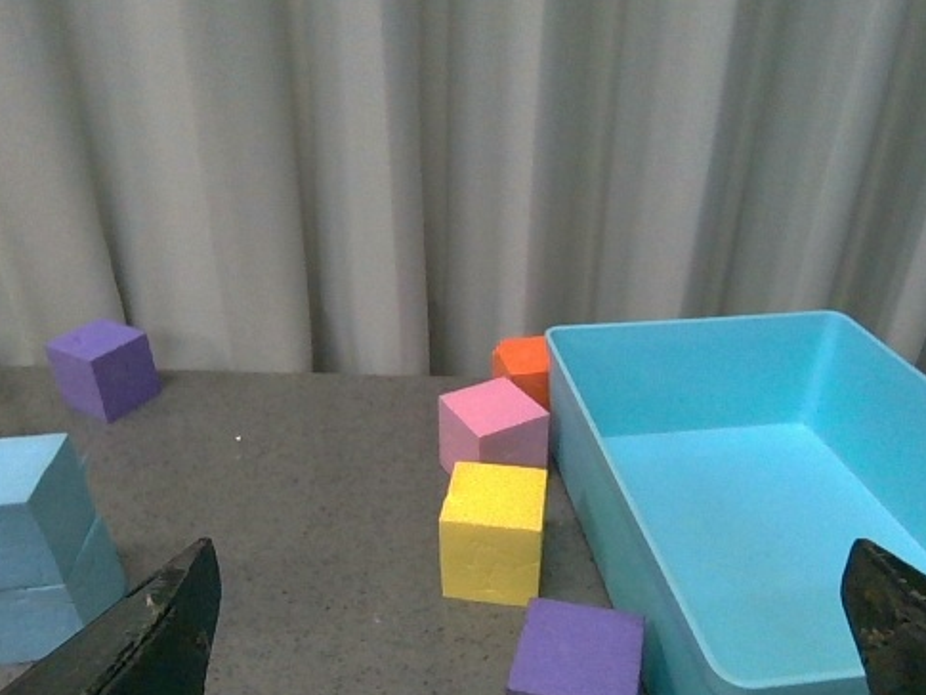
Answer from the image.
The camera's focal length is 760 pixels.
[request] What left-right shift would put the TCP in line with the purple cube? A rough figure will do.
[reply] right: 5cm
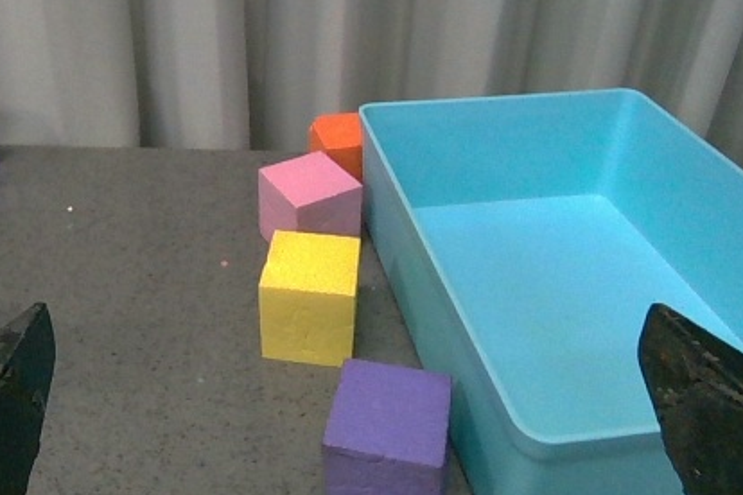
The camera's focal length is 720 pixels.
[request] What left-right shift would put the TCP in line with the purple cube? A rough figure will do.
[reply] right: 5cm
